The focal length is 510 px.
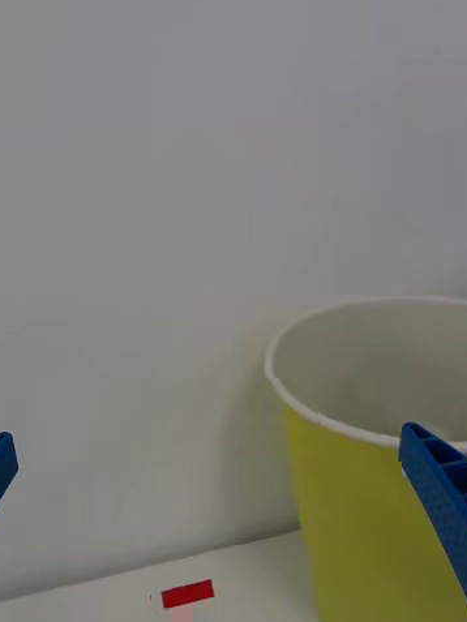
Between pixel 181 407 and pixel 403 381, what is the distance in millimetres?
198

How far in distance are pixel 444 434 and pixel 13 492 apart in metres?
0.382

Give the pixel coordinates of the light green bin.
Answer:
(410, 530)

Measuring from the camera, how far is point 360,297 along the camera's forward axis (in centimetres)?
45.0

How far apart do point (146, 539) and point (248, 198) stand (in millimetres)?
338

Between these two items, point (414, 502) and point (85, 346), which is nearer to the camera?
point (414, 502)

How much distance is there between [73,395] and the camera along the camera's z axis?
0.425 meters

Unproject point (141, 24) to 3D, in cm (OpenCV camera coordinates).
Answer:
(-6.2, -19.2, 33.4)

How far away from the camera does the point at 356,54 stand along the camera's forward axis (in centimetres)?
37.6

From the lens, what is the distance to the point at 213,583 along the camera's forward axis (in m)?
0.473

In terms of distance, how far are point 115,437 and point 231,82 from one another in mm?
305

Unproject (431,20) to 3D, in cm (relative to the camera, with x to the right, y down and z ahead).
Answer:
(14.8, -21.7, 38.1)

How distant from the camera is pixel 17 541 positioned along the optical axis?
46.6cm

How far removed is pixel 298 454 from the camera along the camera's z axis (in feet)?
1.125

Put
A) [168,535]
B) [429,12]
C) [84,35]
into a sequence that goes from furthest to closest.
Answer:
[168,535]
[429,12]
[84,35]

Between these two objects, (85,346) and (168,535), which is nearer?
(85,346)

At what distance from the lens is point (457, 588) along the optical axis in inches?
12.91

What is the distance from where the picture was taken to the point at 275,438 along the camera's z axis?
487mm
